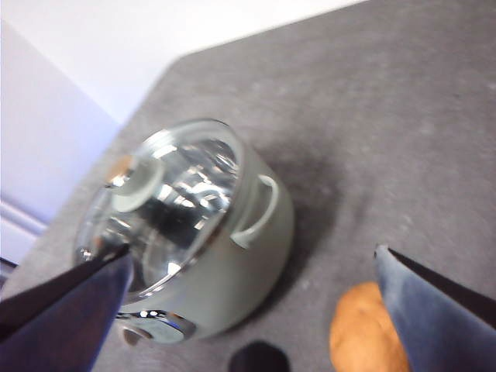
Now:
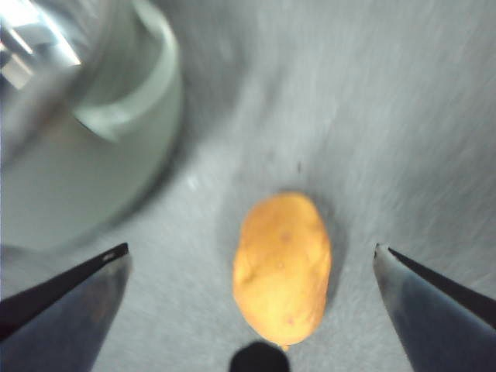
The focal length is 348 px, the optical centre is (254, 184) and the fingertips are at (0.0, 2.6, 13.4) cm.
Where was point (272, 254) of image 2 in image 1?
[352, 323]
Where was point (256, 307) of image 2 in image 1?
[345, 365]
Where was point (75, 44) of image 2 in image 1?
[227, 197]
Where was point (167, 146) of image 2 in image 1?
[284, 256]
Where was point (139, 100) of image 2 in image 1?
[260, 221]
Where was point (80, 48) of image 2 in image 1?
[229, 198]
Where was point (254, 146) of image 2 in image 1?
[349, 254]
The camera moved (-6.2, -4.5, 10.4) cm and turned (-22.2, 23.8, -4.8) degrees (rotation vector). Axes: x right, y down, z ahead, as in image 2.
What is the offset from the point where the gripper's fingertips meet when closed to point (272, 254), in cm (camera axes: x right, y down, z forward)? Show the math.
Same point in image 1: (352, 323)
Lens distortion: small
Corrected for the turn = (352, 323) rotated by (22.2, -23.8, 4.8) degrees = (196, 179)
Parallax in x = 196 - 272 = -76 px
Pixels from centre = 196 - 254 = -58 px
Depth = (focal length * move right - pixels from centre * move ahead) / parallax = (348 * (-6.2) - (-58) * 10.4) / (-76) = (-2157.6 - (-603.2)) / (-76) = -1554.4 / (-76) = 20.5 cm
Right of the camera = (x - centre x) * depth / focal length = (272 - 254) * 20.5 / 348 = 1.1 cm
Down from the camera = (y - centre y) * depth / focal length = (254 - 184) * 20.5 / 348 = 4.1 cm
From the fingertips = (right, down, depth) - fingertips = (1.1, 4.1, 20.5) - (0.0, 2.6, 13.4) = (1.1, 1.5, 7.1) cm
Between the fingers? no
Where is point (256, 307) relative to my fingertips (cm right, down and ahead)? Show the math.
Same point in image 1: (345, 365)
Lens distortion: small
Corrected for the turn = (345, 365) rotated by (22.2, -23.8, 4.8) degrees = (186, 214)
Parallax in y = 214 - 307 = -93 px
Pixels from centre = 214 - 184 = 30 px
Depth = (focal length * move down - pixels from centre * move ahead) / parallax = (348 * (-4.5) - 30 * 10.4) / (-93) = (-1566 - 312) / (-93) = -1878 / (-93) = 20.2 cm
Right of the camera = (x - centre x) * depth / focal length = (256 - 254) * 20.2 / 348 = 0.1 cm
Down from the camera = (y - centre y) * depth / focal length = (307 - 184) * 20.2 / 348 = 7.1 cm
From the fingertips = (right, down, depth) - fingertips = (0.1, 7.1, 20.2) - (0.0, 2.6, 13.4) = (0.1, 4.5, 6.8) cm
Between the fingers? no
